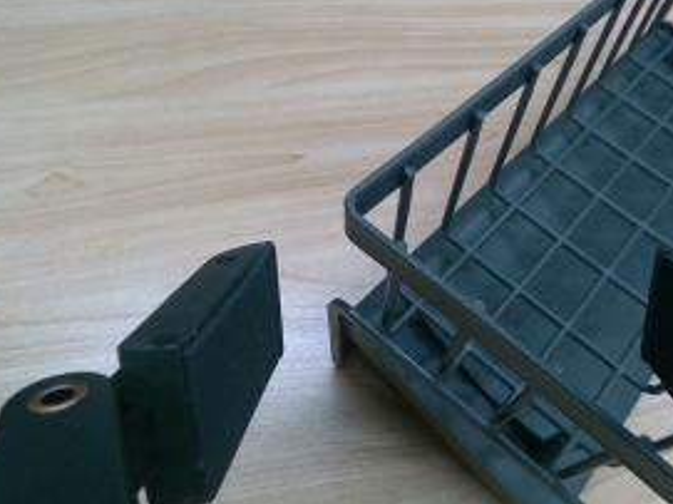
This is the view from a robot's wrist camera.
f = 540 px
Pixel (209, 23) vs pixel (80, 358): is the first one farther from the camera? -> Yes.
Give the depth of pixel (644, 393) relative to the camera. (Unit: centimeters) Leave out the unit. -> 20.0
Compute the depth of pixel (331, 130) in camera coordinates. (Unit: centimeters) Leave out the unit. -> 26.7
